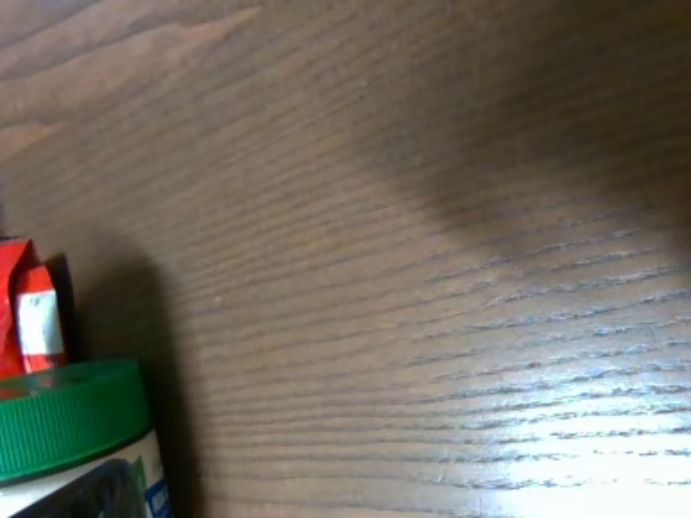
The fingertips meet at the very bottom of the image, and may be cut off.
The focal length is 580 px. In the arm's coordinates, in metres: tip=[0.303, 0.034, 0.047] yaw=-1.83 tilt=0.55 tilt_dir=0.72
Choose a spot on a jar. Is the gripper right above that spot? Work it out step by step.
Jar: at (17, 434)
Going straight down, the gripper lands at: (527, 395)
Gap right in the picture ≈ -0.137 m
Gap up in the picture ≈ -0.020 m
Picture right, in the arm's axes = (cos(yaw), sin(yaw)) = (cos(-1.83), sin(-1.83)) = (-0.256, -0.967)
Picture up, in the arm's axes = (-sin(yaw), cos(yaw)) = (0.967, -0.256)
Move = gap right * picture right + gap up * picture up = -0.137 * (-0.256, -0.967) + (-0.020) * (0.967, -0.256) = (0.016, 0.138) m
Target = tip + move = (0.303, 0.034) + (0.016, 0.138) = (0.319, 0.172) m
Distance to move = sqrt(0.016^2 + 0.138^2) = 0.139 m
Lined up (within 0.02 m)? 0.139 >= 0.02, so no
